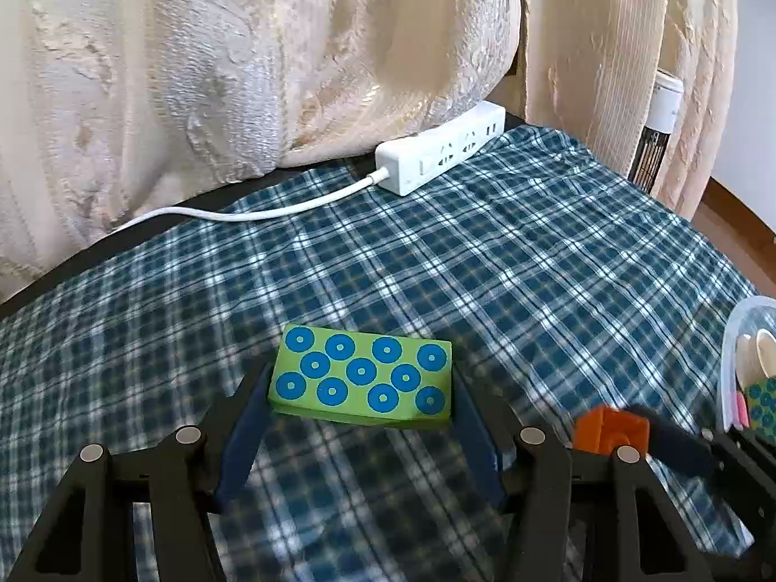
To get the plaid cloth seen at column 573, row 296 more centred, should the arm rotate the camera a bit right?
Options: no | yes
yes
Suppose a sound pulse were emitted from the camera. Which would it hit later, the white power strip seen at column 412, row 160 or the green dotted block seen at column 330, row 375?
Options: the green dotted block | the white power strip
the white power strip
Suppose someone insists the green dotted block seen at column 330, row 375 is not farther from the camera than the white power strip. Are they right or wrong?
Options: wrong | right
right
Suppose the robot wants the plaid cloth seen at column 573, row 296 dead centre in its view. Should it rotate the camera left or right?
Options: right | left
right
